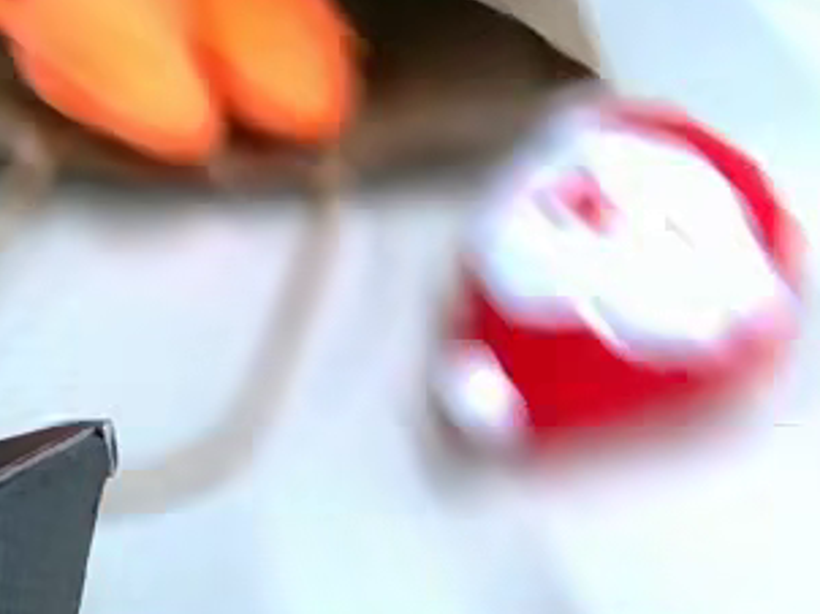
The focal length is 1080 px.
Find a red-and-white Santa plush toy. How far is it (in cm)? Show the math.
Pixel: (628, 286)
Endpoints: (460, 275), (799, 275)
Apparent size = 799 - 460 = 339 px
Actual size: about 6.1 cm
Distance from the camera = focal length * actual size / apparent size = 1080 * 6.1 / 339 = 19.4 cm
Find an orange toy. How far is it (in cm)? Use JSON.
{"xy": [150, 14], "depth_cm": 22.9}
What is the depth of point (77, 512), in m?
0.09
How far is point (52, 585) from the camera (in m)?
0.09
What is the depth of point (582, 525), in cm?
18.8
